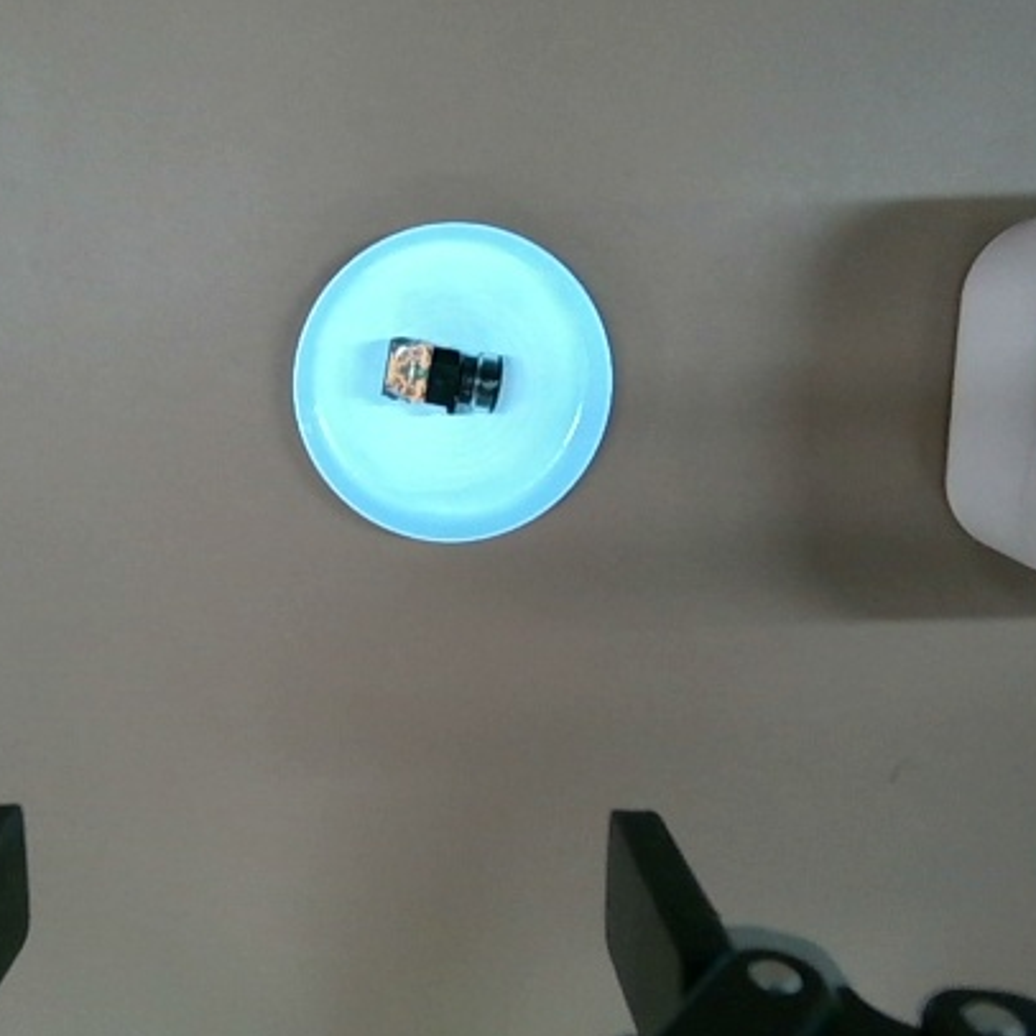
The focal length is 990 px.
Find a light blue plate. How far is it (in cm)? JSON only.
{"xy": [435, 478], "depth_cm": 59.8}
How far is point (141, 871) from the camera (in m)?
0.649
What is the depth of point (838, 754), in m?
0.639
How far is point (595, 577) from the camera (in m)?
0.616
